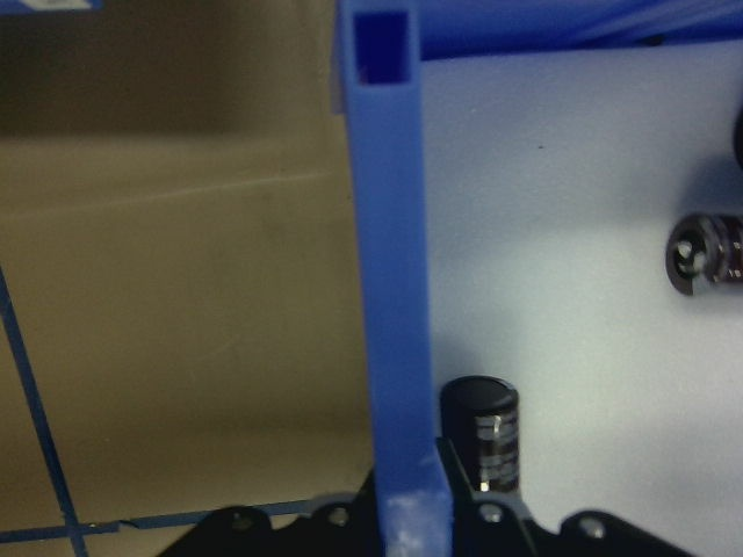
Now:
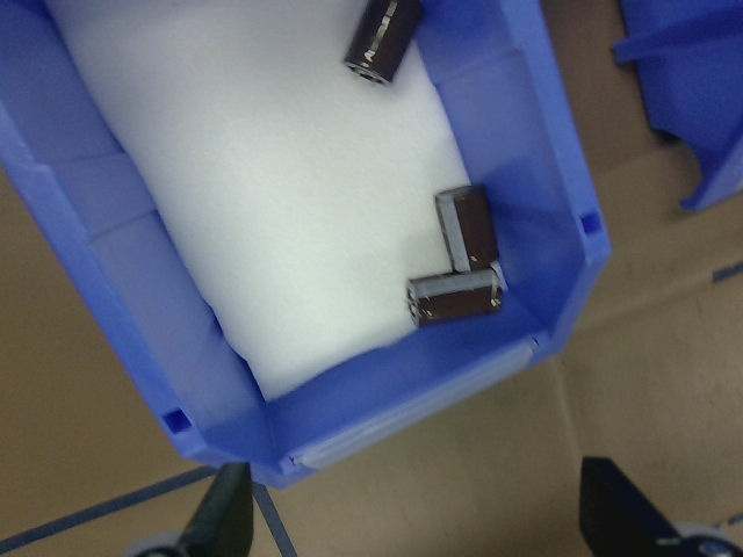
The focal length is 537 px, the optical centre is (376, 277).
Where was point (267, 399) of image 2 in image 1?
out of view
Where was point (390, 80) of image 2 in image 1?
out of view
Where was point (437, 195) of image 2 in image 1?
out of view
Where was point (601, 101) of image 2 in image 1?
out of view
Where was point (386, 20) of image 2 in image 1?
out of view
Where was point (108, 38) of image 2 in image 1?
out of view
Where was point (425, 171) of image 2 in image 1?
out of view
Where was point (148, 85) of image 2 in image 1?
out of view
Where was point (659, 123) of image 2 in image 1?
out of view
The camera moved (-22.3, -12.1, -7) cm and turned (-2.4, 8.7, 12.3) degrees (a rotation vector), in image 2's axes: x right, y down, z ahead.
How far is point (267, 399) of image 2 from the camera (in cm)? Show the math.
Same point in image 1: out of view, so can't triangulate
Depth by eye ≈ 33.4 cm
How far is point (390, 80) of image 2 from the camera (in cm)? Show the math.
Same point in image 1: out of view, so can't triangulate
Depth by eye ≈ 28.6 cm
